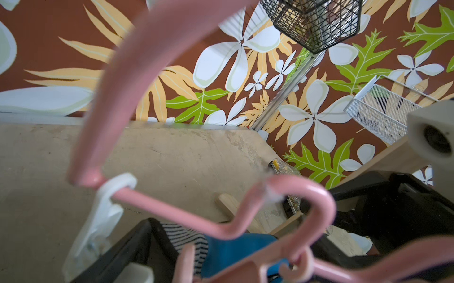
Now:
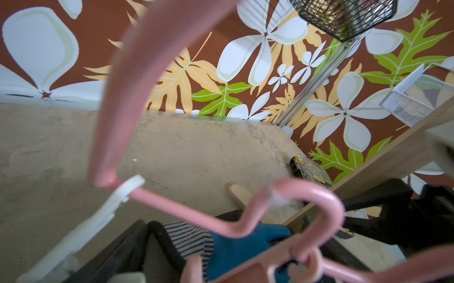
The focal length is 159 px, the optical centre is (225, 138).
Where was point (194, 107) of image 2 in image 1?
[168, 115]
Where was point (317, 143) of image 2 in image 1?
[290, 146]
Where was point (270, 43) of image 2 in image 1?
[246, 50]
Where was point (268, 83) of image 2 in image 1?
[244, 89]
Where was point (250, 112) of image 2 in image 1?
[227, 117]
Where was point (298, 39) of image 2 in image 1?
[272, 47]
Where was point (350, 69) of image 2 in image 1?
[317, 77]
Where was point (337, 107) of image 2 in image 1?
[307, 112]
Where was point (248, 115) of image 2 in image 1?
[226, 121]
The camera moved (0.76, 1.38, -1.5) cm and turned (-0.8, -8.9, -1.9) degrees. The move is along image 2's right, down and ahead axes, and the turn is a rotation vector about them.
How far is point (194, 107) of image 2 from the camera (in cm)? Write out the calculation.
Match in image 1: (168, 115)
Lens distortion: small
Without the rotation = (168, 115) rotated by (0.8, 8.9, 1.9) degrees = (195, 112)
Shift in y = 112 − 107 = 5 px, too small to triangulate
Estimated depth ≈ 41.2 cm
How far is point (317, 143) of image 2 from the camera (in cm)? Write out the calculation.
Match in image 1: (290, 146)
Lens distortion: small
Without the rotation = (290, 146) rotated by (0.8, 8.9, 1.9) degrees = (321, 147)
Shift in x = 321 − 317 = 4 px, too small to triangulate
Estimated depth ≈ 65.1 cm
